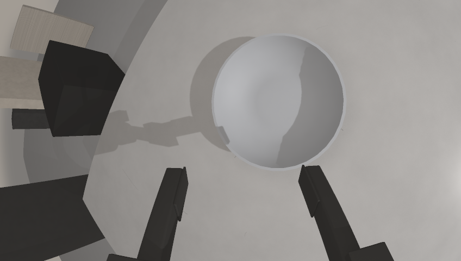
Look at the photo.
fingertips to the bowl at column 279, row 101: 12.6 cm
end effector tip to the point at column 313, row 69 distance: 14.5 cm
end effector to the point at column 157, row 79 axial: 21.8 cm
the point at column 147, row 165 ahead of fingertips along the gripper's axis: 16.1 cm
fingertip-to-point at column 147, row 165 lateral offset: 15.0 cm left
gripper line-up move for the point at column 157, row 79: 12.7 cm left, 1.0 cm up
